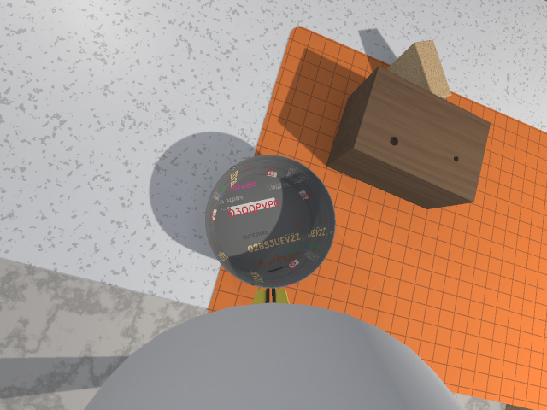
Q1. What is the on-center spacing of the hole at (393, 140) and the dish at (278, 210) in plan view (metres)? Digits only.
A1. 0.168

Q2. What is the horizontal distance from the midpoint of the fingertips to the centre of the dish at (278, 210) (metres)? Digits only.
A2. 0.062

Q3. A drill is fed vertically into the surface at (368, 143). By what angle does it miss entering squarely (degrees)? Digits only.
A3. 0

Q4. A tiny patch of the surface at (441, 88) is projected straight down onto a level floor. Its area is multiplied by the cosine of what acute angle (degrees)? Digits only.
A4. 0

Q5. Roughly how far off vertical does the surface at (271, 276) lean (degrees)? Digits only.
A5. 15

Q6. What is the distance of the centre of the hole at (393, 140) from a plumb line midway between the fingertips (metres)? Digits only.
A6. 0.228

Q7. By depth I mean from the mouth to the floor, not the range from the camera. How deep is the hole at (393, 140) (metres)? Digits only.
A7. 0.006

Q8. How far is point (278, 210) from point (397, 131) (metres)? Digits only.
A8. 0.171

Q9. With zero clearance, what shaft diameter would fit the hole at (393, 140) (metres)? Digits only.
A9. 0.012

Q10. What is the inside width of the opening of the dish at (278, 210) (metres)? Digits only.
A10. 0.142

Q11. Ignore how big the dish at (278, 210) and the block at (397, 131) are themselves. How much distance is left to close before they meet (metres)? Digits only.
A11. 0.047

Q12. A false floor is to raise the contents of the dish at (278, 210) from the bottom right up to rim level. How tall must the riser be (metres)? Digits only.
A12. 0.053

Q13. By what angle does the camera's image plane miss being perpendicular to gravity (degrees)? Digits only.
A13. 15

